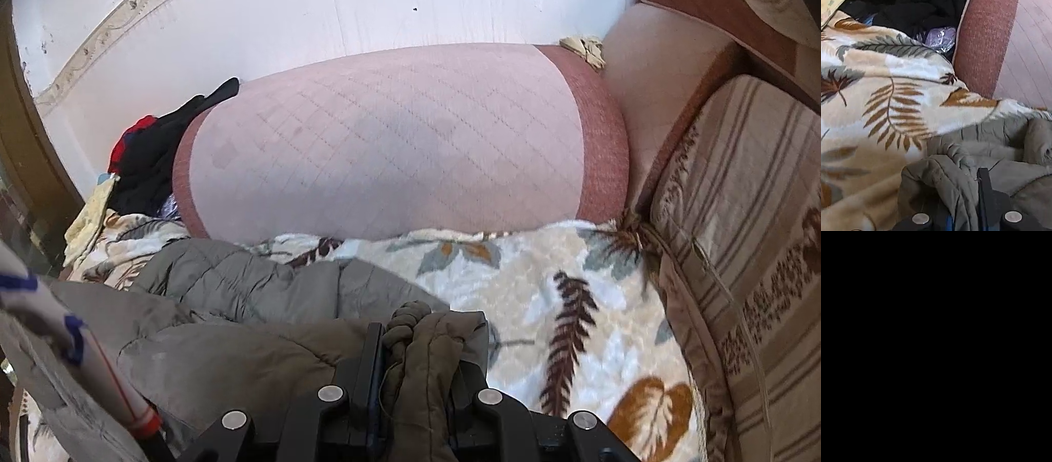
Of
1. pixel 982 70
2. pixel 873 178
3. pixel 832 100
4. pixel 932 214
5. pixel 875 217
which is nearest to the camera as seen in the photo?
pixel 932 214

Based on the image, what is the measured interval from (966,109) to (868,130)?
0.633 feet

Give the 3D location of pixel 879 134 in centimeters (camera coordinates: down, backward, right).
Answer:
(3.2, -36.0, -9.8)

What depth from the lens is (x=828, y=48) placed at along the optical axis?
1.446ft

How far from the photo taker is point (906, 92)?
1.328 ft

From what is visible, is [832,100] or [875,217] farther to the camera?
[832,100]

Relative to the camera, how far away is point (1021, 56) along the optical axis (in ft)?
1.300

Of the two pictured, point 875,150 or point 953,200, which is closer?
point 953,200

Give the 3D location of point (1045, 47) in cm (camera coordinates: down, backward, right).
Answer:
(-13.8, -37.6, 21.5)

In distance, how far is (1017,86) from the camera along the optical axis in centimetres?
43.0

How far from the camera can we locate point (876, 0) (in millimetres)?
479

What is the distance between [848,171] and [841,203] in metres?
0.066

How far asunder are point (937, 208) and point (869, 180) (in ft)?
0.827

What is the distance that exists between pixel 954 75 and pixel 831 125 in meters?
0.275

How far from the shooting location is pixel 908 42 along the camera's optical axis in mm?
445

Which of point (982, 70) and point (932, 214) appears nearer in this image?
point (932, 214)

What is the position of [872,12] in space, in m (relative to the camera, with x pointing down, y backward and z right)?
(-0.251, -0.470, -0.163)

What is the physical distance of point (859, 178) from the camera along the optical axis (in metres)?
0.310

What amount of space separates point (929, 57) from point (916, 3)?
15.1cm

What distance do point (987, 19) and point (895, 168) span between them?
33.2 centimetres

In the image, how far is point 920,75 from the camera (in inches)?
16.81

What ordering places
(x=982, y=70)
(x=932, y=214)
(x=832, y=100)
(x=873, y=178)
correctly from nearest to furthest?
(x=932, y=214) → (x=873, y=178) → (x=832, y=100) → (x=982, y=70)

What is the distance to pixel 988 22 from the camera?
400 millimetres
